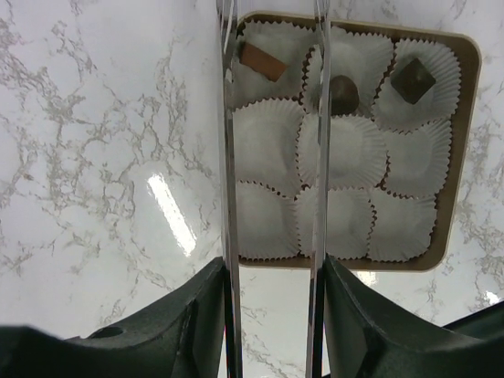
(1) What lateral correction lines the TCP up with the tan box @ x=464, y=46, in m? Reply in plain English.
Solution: I need to move sideways to line up with the tan box, and the move is 0.141 meters right.
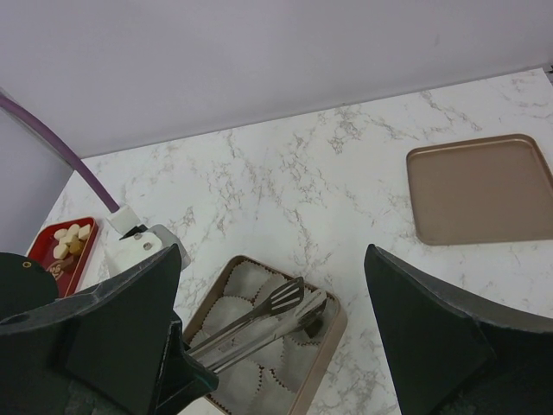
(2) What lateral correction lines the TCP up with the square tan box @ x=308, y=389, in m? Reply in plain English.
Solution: I need to move sideways to line up with the square tan box @ x=308, y=389, and the move is 0.041 meters right.
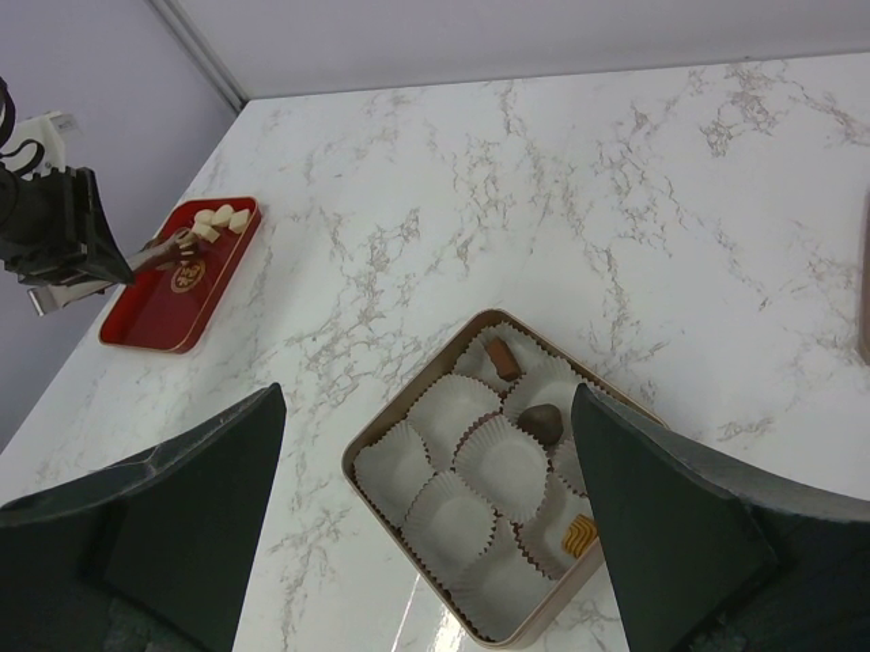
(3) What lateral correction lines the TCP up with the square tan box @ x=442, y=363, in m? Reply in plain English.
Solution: I need to move sideways to line up with the square tan box, and the move is 0.011 meters right.
